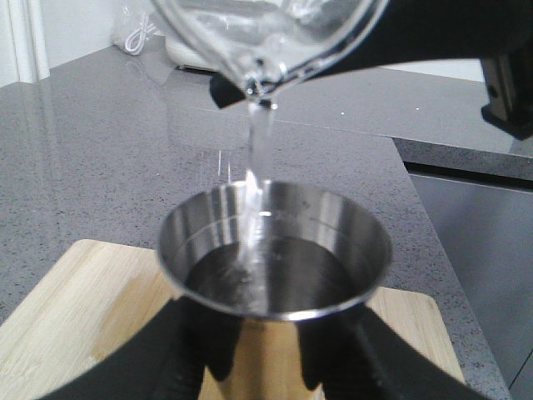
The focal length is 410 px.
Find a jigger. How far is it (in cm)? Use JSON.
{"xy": [271, 318], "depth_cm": 7.4}
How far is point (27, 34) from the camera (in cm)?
65.9
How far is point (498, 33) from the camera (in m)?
0.095
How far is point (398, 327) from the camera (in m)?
0.286
